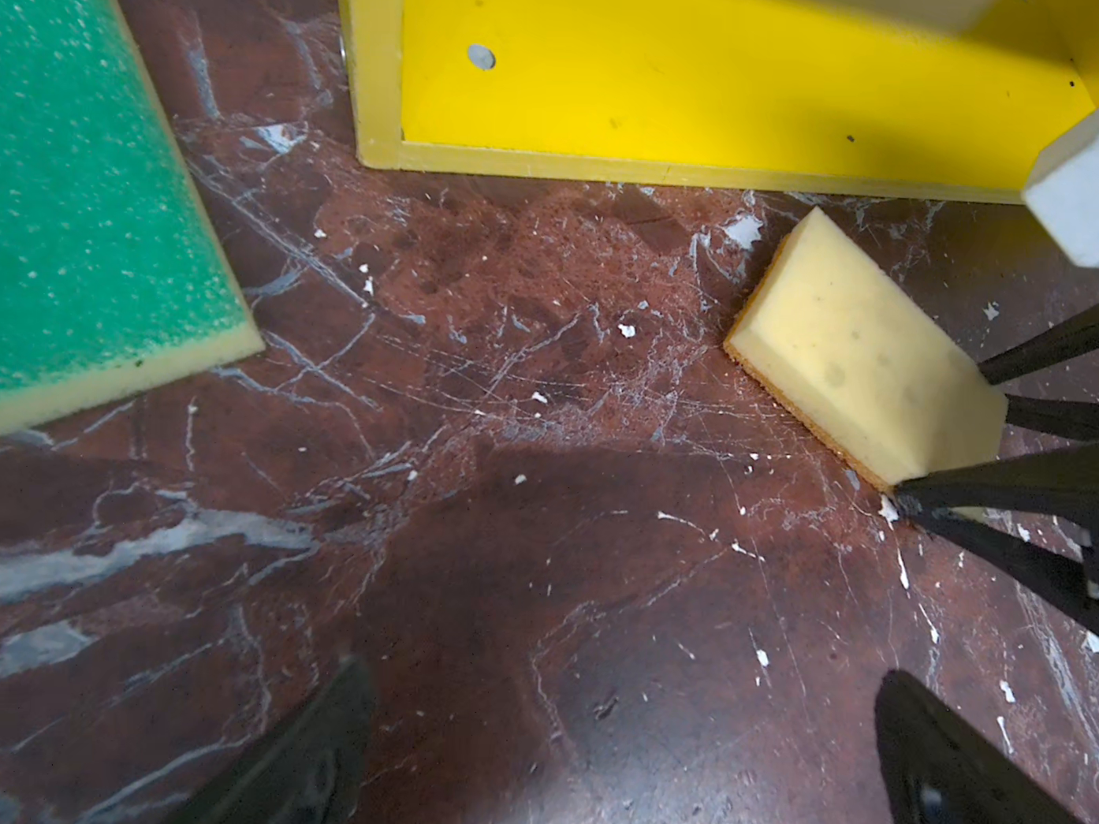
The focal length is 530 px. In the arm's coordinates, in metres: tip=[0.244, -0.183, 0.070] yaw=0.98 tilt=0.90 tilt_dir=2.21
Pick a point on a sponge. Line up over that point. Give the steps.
Sponge: at (840, 345)
Where the gripper would land: (526, 675)
Gap right in the picture ≈ 0.108 m
Gap up in the picture ≈ 0.103 m
Picture right, in the arm's axes = (cos(yaw), sin(yaw)) = (cos(0.98), sin(0.98)) = (0.557, 0.830)
Picture up, in the arm's axes = (-sin(yaw), cos(yaw)) = (-0.830, 0.557)
Move = gap right × picture right + gap up × picture up = 0.108 × (0.557, 0.830) + 0.103 × (-0.830, 0.557) = (-0.025, 0.147) m
Goal = tip + move = (0.244, -0.183) + (-0.025, 0.147) = (0.219, -0.036) m
Distance to move = √((-0.025)² + 0.147²) = 0.149 m
Already lined up (within 0.02 m)? 0.149 ≥ 0.02, so no
